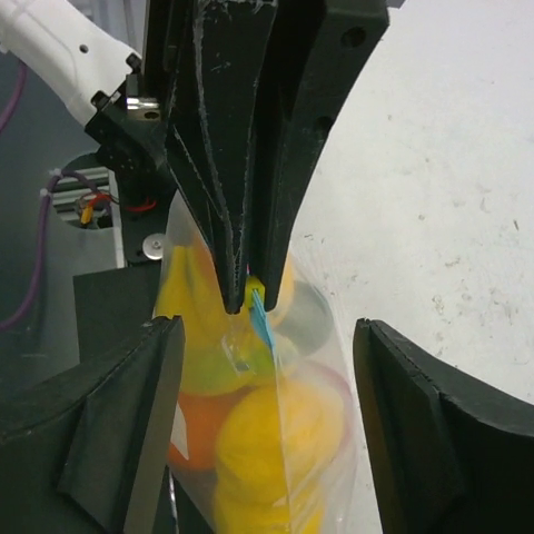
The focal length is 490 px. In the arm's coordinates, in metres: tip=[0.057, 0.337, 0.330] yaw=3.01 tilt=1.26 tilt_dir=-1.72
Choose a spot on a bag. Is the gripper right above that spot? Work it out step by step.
Bag: at (261, 447)
Going straight down, the gripper lands at: (259, 380)
Gap right in the image ≈ 0.002 m
Gap up in the image ≈ -0.032 m
Image right, in the arm's axes = (cos(yaw), sin(yaw)) = (cos(3.01), sin(3.01)) = (-0.991, 0.131)
Image up, in the arm's axes = (-sin(yaw), cos(yaw)) = (-0.131, -0.991)
Move = gap right * image right + gap up * image up = 0.002 * (-0.991, 0.131) + (-0.032) * (-0.131, -0.991) = (0.002, 0.032) m
New position = tip + move = (0.057, 0.337) + (0.002, 0.032) = (0.059, 0.369) m
Distance to move = sqrt(0.002^2 + 0.032^2) = 0.032 m
Lined up (within 0.02 m)? 0.032 >= 0.02, so no
